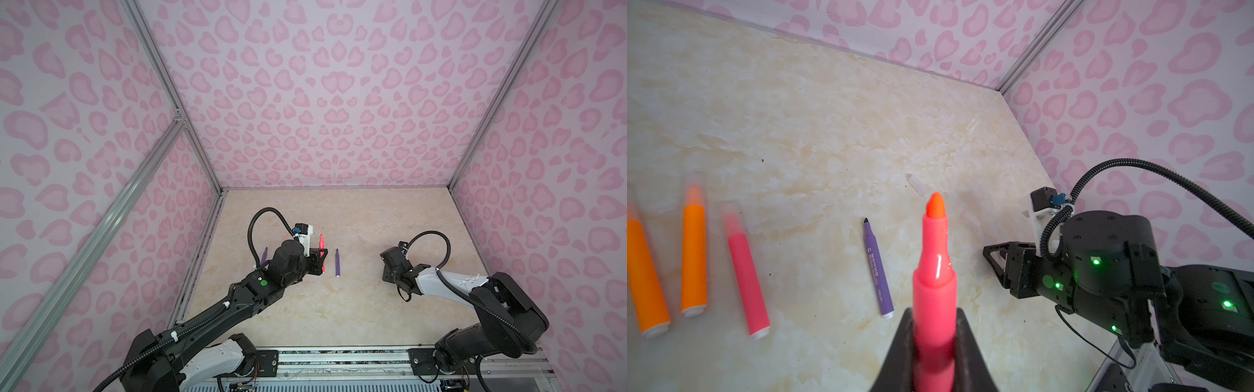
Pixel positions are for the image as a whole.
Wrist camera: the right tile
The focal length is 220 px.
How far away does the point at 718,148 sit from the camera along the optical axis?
266 mm

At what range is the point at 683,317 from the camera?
193 mm

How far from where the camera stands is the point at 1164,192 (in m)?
0.51

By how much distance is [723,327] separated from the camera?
0.661 feet

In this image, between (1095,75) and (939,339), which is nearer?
(939,339)

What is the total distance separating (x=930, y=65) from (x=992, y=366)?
25.59 inches

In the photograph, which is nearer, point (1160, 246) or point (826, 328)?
point (826, 328)

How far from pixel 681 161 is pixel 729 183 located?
4.9 cm

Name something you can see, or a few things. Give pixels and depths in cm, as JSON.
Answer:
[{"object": "orange pen", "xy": [693, 258], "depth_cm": 20.4}, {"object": "pink-red pen", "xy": [934, 271], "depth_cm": 6.8}]

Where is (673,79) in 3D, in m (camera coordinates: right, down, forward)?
(-0.326, -0.138, 0.276)

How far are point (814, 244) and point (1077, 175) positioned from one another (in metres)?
0.70

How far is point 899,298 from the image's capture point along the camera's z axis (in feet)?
0.96

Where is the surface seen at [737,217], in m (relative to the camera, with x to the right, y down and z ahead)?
(-0.213, 0.022, 0.241)

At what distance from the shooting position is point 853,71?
0.45 metres

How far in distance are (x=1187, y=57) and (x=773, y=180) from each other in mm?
805

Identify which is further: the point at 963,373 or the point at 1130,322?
the point at 1130,322

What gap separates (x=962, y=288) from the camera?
34.3 cm

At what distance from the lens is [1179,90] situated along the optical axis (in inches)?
18.79
